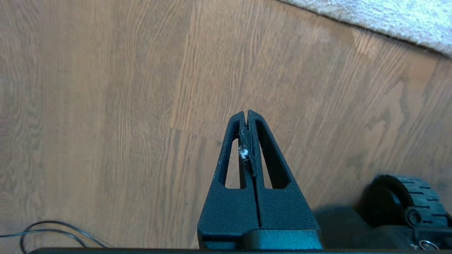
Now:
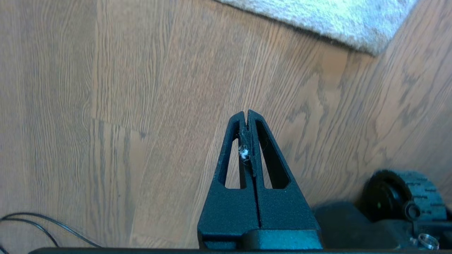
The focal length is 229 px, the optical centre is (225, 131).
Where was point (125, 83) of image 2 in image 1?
[209, 93]
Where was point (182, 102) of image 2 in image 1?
[263, 111]
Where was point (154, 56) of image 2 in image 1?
[241, 66]
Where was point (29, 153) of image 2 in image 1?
[101, 162]
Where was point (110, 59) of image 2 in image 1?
[196, 69]
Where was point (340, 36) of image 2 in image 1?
[438, 45]
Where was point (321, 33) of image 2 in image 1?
[418, 42]
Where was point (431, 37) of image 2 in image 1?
out of view
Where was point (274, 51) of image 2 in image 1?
[362, 60]
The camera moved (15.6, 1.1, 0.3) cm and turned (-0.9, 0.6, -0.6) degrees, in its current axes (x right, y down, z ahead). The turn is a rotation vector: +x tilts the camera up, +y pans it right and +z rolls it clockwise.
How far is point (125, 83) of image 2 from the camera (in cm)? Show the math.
In image 1: (209, 93)
Lens distortion: small
Without the rotation = (209, 93) rotated by (0.9, -0.6, 0.6) degrees = (207, 89)
Parallax in x = 207 - 125 = 82 px
Pixels from centre = 207 - 225 = -18 px
Depth = (focal length * move right - pixels from centre * move ahead) / parallax = (229 * 15.6 - (-18) * 0.3) / 82 = (3572.4 - (-5.4)) / 82 = 3577.8 / 82 = 43.6 cm
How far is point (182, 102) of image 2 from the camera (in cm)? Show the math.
In image 1: (263, 111)
Lens distortion: small
Without the rotation = (263, 111) rotated by (0.9, -0.6, 0.6) degrees = (261, 108)
Parallax in x = 261 - 182 = 79 px
Pixels from centre = 261 - 225 = 36 px
Depth = (focal length * move right - pixels from centre * move ahead) / parallax = (229 * 15.6 - 36 * 0.3) / 79 = (3572.4 - 10.8) / 79 = 3561.6 / 79 = 45.1 cm
